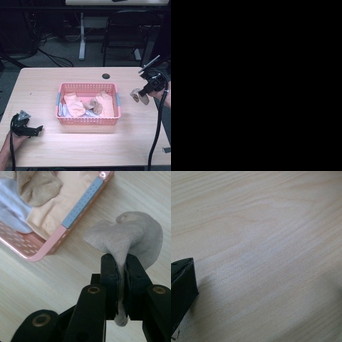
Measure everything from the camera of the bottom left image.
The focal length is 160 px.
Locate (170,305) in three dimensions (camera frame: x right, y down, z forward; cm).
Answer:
(3.3, 1.9, 5.7)

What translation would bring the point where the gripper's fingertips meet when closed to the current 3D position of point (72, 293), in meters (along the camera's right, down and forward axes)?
(-0.046, 0.063, 0.182)

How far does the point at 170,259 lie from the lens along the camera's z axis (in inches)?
10.63

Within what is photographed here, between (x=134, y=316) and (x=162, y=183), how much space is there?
28.4cm

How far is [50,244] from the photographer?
0.685ft

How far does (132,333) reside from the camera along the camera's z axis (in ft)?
0.919

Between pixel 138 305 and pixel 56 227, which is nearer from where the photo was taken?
pixel 138 305

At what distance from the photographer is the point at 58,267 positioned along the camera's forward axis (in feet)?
0.970

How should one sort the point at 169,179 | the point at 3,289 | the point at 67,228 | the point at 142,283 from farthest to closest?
the point at 3,289, the point at 169,179, the point at 67,228, the point at 142,283

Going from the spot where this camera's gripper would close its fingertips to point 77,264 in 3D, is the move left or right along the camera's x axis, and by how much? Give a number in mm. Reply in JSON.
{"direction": "left", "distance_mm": 37}

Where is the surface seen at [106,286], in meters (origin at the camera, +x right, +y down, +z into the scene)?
(0.011, 0.015, 0.079)

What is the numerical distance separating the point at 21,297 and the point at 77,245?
144 millimetres

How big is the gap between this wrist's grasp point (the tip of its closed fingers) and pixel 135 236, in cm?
2.6

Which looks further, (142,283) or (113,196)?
(113,196)

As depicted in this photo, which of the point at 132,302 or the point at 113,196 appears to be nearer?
the point at 132,302

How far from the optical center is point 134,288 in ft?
0.244

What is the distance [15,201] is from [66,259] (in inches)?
5.19

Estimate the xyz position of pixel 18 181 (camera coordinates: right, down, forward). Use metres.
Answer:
(-0.102, -0.116, 0.251)

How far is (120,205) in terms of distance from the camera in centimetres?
28.2

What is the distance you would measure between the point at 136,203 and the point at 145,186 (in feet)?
0.124

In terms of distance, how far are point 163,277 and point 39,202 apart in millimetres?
260

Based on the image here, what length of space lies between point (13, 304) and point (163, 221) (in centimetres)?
32.1

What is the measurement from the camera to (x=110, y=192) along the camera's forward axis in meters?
0.285

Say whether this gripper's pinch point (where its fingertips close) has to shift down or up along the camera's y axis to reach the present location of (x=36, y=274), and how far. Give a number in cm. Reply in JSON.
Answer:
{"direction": "down", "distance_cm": 2.7}

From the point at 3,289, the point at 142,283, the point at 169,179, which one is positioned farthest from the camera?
the point at 3,289

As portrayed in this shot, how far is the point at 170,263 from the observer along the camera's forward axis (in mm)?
270

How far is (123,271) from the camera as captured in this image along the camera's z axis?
0.095 m
